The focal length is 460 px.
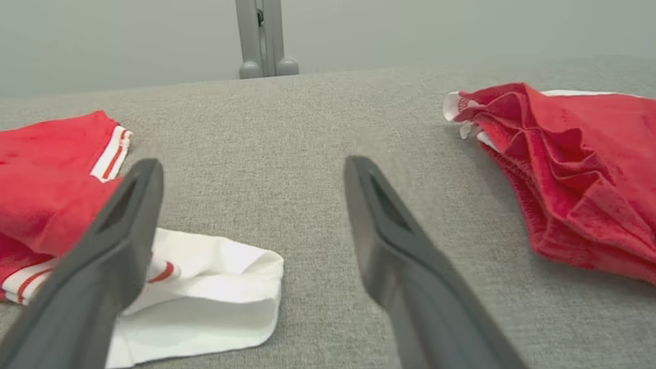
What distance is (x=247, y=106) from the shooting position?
0.400 m

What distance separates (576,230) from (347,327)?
0.350 feet

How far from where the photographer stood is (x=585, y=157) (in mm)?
226

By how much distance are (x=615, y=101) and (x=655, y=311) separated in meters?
0.145

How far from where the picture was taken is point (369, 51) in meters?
0.822

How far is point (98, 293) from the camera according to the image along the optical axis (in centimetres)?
6.9

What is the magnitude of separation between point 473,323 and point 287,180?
23.6 centimetres

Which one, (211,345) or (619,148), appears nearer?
(211,345)

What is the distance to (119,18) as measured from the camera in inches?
28.72

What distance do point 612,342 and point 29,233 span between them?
26.4cm

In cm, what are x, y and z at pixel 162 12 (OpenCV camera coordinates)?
(-28.4, -29.8, 73.4)

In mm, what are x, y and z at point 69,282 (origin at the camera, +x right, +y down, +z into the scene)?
(-41, 16, 68)

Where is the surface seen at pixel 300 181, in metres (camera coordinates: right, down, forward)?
(-0.018, -0.002, 0.303)

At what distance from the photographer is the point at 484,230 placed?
0.273m

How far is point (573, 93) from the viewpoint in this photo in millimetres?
409

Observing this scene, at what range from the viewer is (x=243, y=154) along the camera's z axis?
1.076 feet

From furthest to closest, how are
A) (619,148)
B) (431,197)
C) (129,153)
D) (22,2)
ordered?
(22,2) > (129,153) > (431,197) > (619,148)

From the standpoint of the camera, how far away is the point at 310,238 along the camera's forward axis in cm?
26.3

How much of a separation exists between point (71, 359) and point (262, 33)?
2.578 ft

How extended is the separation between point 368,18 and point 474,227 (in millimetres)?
595

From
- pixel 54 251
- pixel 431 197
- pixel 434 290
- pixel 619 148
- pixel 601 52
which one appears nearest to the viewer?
pixel 434 290

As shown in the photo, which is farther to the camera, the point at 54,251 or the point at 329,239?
the point at 329,239

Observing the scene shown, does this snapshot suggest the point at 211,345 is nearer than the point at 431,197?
Yes
